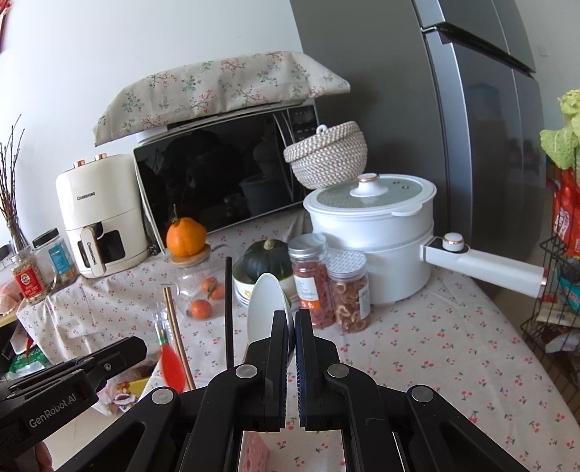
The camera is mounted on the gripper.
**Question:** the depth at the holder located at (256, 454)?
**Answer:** 0.21 m.

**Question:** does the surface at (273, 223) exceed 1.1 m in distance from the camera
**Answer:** No.

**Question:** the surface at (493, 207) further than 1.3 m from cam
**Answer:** No.

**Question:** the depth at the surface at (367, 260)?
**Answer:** 0.39 m.

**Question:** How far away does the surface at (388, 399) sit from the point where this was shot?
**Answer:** 0.06 m.

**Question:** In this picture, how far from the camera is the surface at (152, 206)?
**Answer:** 0.54 m.

